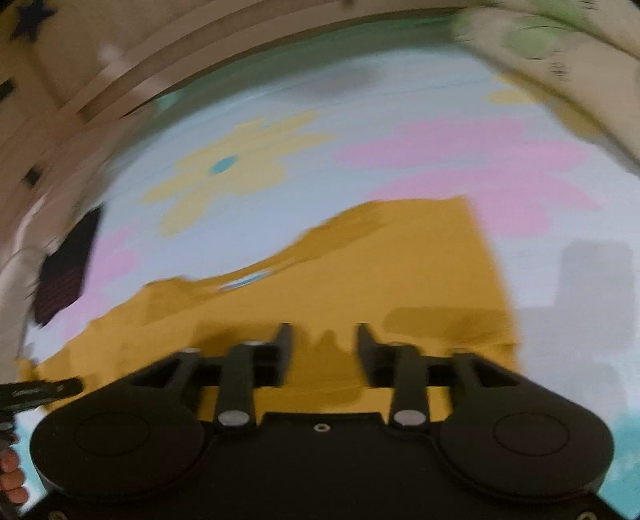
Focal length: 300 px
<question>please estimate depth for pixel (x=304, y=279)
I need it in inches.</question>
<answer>9.9</answer>
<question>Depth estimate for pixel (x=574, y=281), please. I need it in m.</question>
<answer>0.185</answer>
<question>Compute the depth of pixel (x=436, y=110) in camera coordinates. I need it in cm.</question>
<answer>36.0</answer>
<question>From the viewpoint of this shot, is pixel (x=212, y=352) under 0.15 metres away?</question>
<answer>Nope.</answer>
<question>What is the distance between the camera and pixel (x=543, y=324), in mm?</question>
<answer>180</answer>
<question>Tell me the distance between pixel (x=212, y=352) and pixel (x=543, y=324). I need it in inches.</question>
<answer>10.7</answer>
